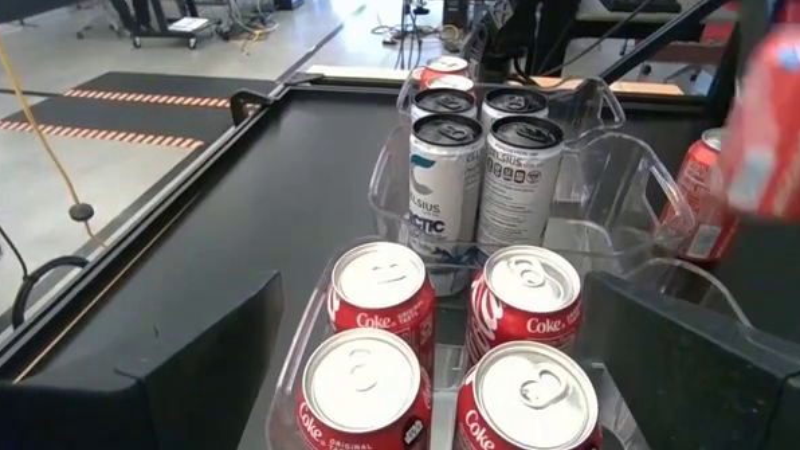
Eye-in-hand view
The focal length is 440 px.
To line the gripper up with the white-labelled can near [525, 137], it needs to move 3 in to the right.
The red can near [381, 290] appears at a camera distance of 10 in.
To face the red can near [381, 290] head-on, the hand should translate 1 in to the left and 3 in down.
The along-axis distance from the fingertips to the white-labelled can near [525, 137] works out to 9 in.
